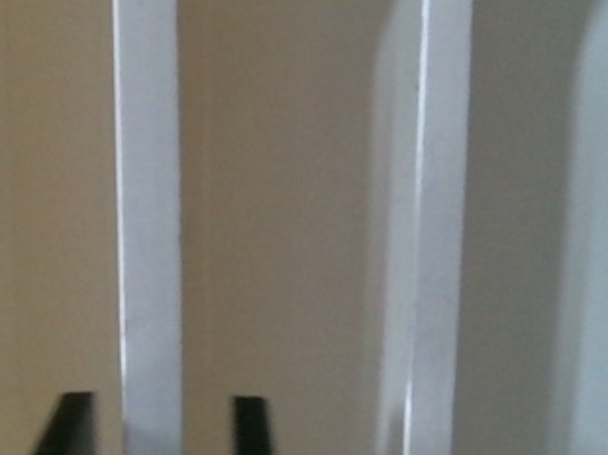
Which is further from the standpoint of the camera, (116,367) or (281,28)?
(281,28)

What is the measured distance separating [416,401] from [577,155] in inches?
3.57

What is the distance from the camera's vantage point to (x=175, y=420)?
0.494 feet

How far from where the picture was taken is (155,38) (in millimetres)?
135

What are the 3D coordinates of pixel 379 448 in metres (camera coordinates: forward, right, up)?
(0.194, 0.018, -0.054)

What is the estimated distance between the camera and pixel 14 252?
43.5 cm

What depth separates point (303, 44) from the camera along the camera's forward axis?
8.75 inches

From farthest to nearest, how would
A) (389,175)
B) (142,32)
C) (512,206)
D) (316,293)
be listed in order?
1. (512,206)
2. (316,293)
3. (389,175)
4. (142,32)

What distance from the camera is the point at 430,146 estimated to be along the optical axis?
0.561 feet

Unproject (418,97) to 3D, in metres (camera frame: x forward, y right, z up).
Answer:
(0.170, 0.025, 0.029)

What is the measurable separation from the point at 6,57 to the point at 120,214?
1.034ft

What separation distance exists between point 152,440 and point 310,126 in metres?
0.107

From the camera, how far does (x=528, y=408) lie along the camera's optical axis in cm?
25.2

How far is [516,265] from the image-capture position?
0.827ft

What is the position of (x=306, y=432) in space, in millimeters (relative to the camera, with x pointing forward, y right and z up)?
(236, 0, -62)

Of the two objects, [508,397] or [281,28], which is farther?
[508,397]

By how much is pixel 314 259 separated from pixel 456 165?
0.213ft

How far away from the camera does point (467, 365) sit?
277 mm

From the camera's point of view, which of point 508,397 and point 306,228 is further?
point 508,397

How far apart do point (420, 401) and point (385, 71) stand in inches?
3.03

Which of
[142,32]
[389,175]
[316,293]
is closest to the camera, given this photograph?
[142,32]

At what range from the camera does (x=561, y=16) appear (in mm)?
223
